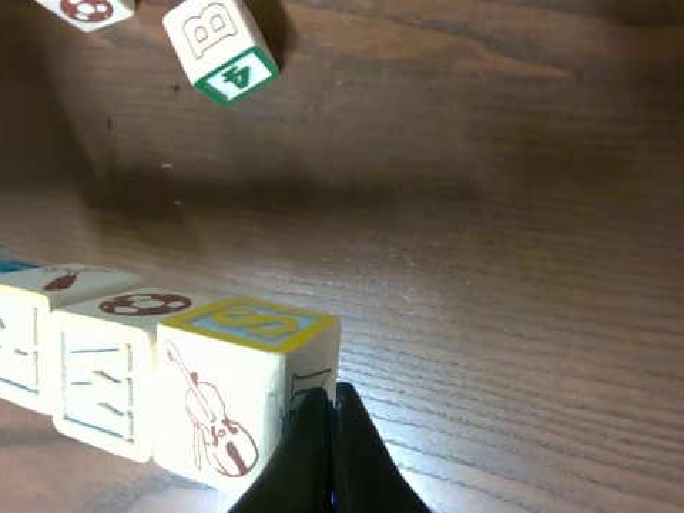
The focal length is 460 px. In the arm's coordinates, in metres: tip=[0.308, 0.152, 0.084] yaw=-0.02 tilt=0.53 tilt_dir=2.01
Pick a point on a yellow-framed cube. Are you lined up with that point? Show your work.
Yellow-framed cube: pixel (228, 385)
Going straight down, the gripper lands at: (376, 351)
Error right in the image ≈ -0.012 m
Error up in the image ≈ 0.011 m (measured parallel to the ground, though from here the point appears below the landing spot)
Image right, in the arm's axes = (cos(yaw), sin(yaw)) = (cos(-0.02), sin(-0.02)) = (1.000, -0.020)
Image up, in the arm's axes = (-sin(yaw), cos(yaw)) = (0.020, 1.000)
Move = error right · image right + error up · image up = -0.012 · (1.000, -0.020) + 0.011 · (0.020, 1.000) = (-0.012, 0.011) m
Goal = tip + move = (0.308, 0.152) + (-0.012, 0.011) = (0.296, 0.163) m
Length of the move = √((-0.012)² + 0.011²) = 0.016 m
Lined up (within 0.02 m)? 0.016 < 0.02, so yes
